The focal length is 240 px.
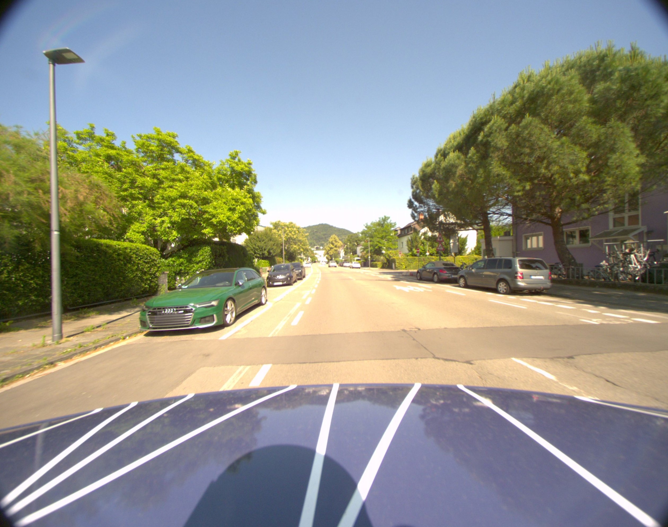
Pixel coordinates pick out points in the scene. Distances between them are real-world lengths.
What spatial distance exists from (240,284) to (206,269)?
817 centimetres

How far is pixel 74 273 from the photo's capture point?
7106mm

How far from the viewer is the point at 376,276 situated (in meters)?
24.7

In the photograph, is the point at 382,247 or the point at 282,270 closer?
the point at 282,270

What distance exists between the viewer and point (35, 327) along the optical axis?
20.5ft

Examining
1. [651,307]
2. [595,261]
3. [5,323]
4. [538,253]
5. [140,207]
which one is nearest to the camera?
[5,323]

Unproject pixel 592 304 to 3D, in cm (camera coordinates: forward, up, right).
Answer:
(858, -148, 931)

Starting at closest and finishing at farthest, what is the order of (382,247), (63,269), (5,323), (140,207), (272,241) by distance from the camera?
(5,323) < (63,269) < (140,207) < (272,241) < (382,247)

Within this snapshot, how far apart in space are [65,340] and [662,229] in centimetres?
2526

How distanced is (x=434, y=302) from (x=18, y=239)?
11.8 meters

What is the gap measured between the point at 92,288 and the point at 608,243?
86.7 feet

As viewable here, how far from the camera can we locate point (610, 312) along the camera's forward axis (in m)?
7.28

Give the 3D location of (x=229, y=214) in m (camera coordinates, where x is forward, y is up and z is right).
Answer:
(12.24, 2.46, -5.24)

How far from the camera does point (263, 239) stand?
103ft

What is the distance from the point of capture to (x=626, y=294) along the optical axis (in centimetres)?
969

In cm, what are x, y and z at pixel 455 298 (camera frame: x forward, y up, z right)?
(1022, -149, 519)

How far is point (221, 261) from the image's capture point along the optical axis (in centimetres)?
1582

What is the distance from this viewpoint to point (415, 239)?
38.0 meters

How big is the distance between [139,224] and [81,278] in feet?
23.8

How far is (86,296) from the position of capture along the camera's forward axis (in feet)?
24.5

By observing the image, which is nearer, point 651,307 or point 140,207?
point 651,307

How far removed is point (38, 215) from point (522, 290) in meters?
14.6
